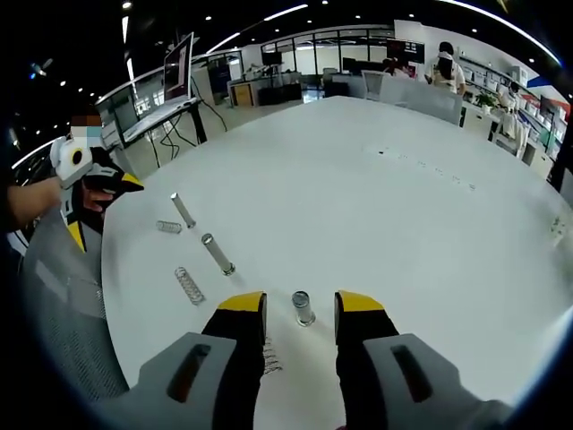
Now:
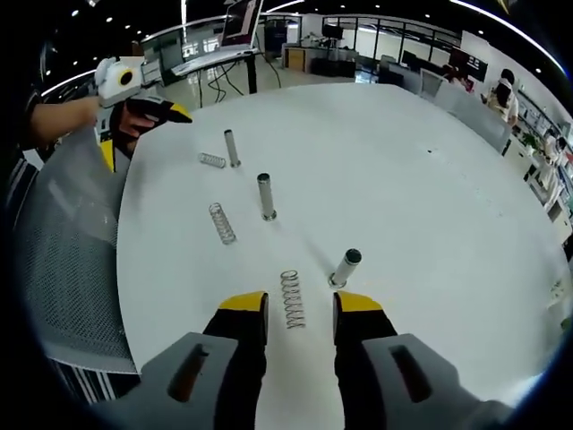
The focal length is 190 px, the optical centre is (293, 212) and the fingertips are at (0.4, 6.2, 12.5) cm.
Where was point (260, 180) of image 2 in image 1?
[204, 241]
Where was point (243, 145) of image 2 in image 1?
[196, 202]
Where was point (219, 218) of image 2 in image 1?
[186, 281]
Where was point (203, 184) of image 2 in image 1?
[166, 252]
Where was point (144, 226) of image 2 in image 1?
[125, 301]
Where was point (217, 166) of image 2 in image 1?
[173, 232]
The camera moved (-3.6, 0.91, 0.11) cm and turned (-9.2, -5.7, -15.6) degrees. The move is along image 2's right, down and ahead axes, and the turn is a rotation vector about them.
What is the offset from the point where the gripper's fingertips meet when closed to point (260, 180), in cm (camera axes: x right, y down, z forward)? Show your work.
Same point in image 1: (204, 241)
Lens distortion: too large to triangulate
Estimated depth ~ 16.8 cm
Right of the camera = (x - centre x) * depth / focal length = (260 - 293) * 16.8 / 190 = -2.9 cm
Down from the camera = (y - centre y) * depth / focal length = (180 - 212) * 16.8 / 190 = -2.8 cm
Offset = (right, down, depth) - fingertips = (-2.9, -2.8, 16.8) - (0.4, 6.2, 12.5) = (-3.3, -9.0, 4.3) cm
If I closed now, would that point be between the fingertips? no
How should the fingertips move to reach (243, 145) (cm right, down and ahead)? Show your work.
Same point in image 1: (196, 202)
Lens distortion: too large to triangulate
Estimated depth ~ 30.8 cm
Right of the camera ~ -8.7 cm
Down from the camera ~ -11.6 cm
Offset = (right, down, depth) - fingertips = (-8.7, -11.6, 30.8) - (0.4, 6.2, 12.5) = (-9.1, -17.8, 18.3) cm
If I closed now, would that point be between the fingertips? no
